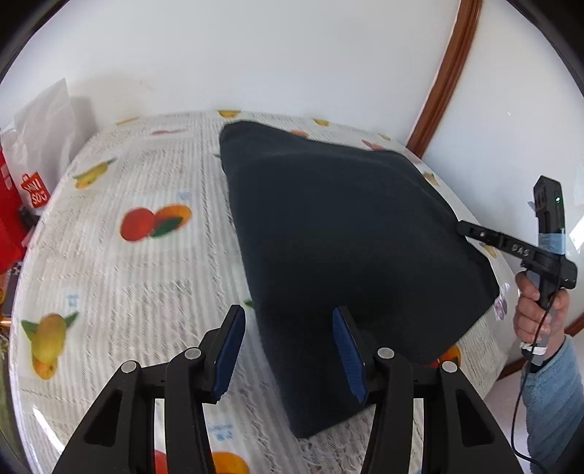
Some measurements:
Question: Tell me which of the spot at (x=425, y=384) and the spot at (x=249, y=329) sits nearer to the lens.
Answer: spot at (x=425, y=384)

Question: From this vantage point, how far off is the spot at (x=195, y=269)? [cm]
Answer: 19.9

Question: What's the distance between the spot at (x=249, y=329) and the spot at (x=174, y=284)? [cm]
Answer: 7.9

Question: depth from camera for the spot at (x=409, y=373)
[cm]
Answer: 6.1

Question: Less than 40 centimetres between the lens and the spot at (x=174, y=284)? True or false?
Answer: true

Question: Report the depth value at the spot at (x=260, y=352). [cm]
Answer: 16.6

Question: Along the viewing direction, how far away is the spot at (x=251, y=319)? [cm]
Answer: 18.3

